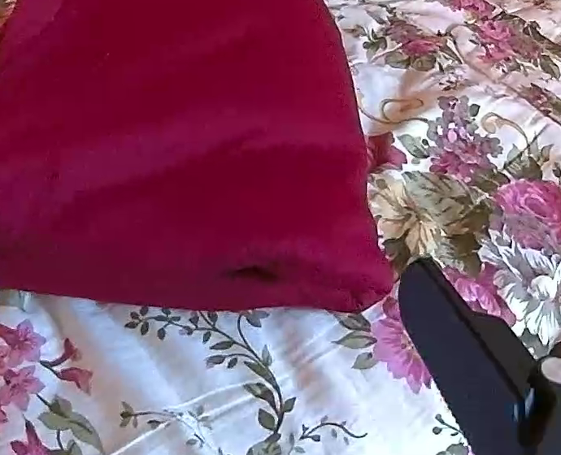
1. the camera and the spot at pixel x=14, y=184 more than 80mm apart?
yes
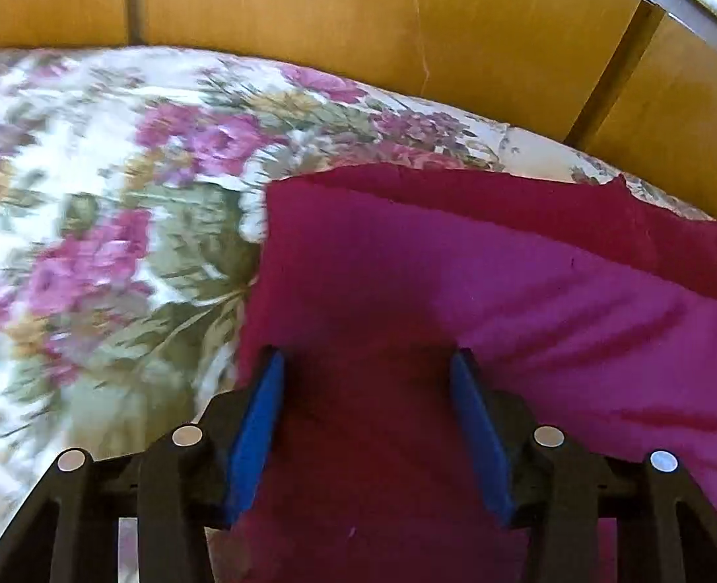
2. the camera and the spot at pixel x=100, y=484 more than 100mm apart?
no
